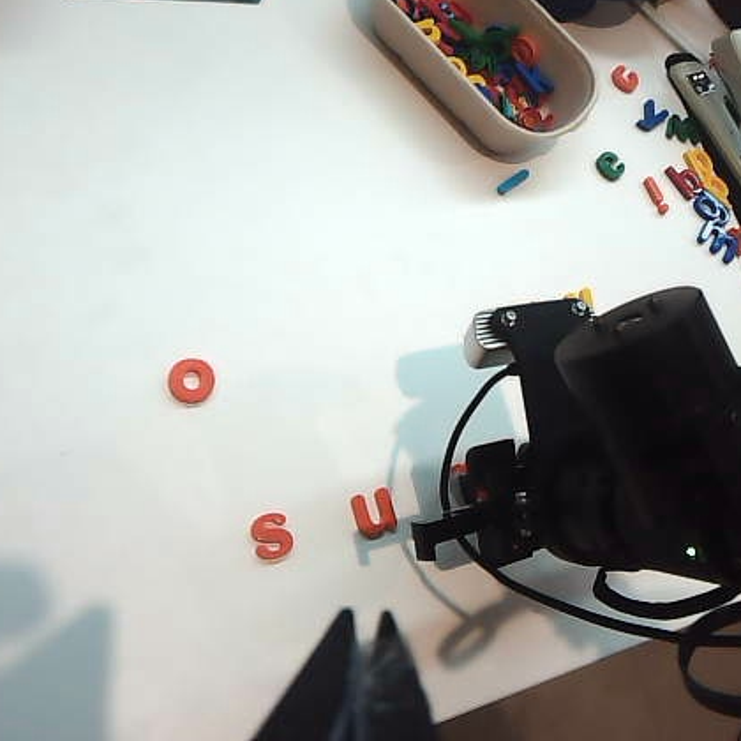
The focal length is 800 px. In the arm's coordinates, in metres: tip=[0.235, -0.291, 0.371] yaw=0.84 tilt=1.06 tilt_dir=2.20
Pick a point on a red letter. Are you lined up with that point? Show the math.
Red letter: pixel (269, 530)
Going straight down, the gripper lands at: (152, 736)
Error right in the image ~ 0.040 m
Error up in the image ~ 0.098 m
Image right, in the arm's axes = (cos(yaw), sin(yaw)) = (cos(0.84), sin(0.84)) = (0.667, 0.745)
Image up, in the arm's axes = (-sin(yaw), cos(yaw)) = (-0.745, 0.667)
Move = error right * image right + error up * image up = 0.040 * (0.667, 0.745) + 0.098 * (-0.745, 0.667) = (-0.046, 0.095) m
Target = tip + move = (0.235, -0.291) + (-0.046, 0.095) = (0.189, -0.196) m
Distance to move = sqrt((-0.046)**2 + 0.095**2) = 0.106 m
Lined up (within 0.02 m)? 0.106 >= 0.02, so no
